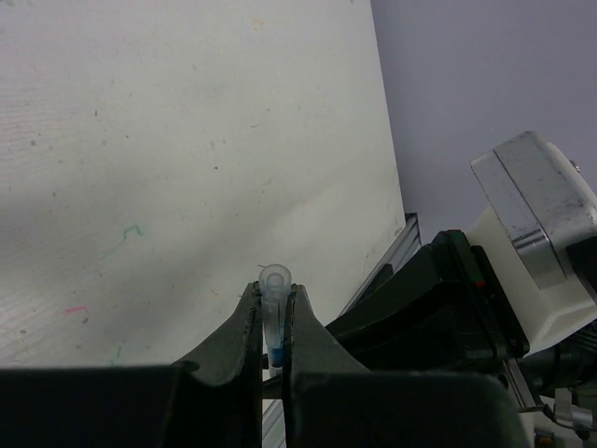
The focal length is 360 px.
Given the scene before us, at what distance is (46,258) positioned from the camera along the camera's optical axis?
0.211 metres

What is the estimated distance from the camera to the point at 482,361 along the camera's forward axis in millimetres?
139

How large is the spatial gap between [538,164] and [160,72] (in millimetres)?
266

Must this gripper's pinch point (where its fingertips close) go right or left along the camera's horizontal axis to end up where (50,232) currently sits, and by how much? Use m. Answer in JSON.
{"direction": "left", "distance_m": 0.142}

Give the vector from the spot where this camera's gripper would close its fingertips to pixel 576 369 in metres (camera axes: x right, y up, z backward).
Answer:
(0.140, -0.045, -0.026)

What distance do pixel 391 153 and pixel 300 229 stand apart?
13.80 inches

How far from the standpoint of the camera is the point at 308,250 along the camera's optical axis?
446mm

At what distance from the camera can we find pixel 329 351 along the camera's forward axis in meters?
0.079

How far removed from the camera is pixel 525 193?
11.4cm

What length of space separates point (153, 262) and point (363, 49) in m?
0.508

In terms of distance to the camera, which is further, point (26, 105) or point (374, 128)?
point (374, 128)

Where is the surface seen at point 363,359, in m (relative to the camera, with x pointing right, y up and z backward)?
(0.028, -0.064, -0.175)

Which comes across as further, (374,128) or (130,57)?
(374,128)

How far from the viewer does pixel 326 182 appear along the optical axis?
1.602ft

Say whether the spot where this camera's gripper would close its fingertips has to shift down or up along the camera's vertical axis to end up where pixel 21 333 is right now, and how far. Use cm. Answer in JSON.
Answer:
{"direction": "down", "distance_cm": 3.5}

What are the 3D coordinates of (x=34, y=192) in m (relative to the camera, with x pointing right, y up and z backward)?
(-0.155, 0.020, -0.207)

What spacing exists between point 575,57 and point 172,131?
0.624m

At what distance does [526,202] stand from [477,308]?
0.052 meters

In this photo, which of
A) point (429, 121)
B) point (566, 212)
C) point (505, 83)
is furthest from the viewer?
point (429, 121)

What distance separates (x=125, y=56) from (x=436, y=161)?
2.007ft

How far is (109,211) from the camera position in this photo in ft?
0.796

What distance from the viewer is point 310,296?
1.472 ft

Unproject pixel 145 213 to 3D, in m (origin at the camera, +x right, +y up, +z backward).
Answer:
(-0.116, 0.010, -0.265)

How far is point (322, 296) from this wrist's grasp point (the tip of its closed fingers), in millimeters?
333

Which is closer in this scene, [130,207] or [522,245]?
[522,245]

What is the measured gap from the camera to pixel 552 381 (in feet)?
0.573

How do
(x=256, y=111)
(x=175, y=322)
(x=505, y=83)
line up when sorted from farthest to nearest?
(x=505, y=83) > (x=256, y=111) > (x=175, y=322)
